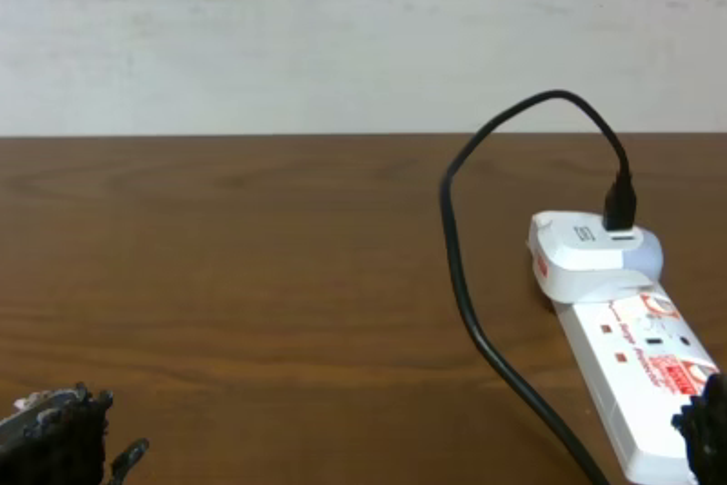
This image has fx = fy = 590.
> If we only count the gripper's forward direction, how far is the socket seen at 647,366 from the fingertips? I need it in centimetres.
Something like 17.2 centimetres.
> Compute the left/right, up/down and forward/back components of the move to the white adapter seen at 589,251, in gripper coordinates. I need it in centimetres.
Measured from the fingertips in gripper coordinates, the white adapter seen at 589,251 lies 11.6 centimetres to the right, 8.3 centimetres down and 22.8 centimetres forward.
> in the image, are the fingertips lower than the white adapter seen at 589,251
Yep.
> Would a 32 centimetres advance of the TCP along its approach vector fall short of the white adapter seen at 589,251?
nope
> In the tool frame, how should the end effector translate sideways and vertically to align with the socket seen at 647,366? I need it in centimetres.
The alignment correction needed for the socket seen at 647,366 in gripper coordinates is 13.4 centimetres to the right and 12.0 centimetres down.
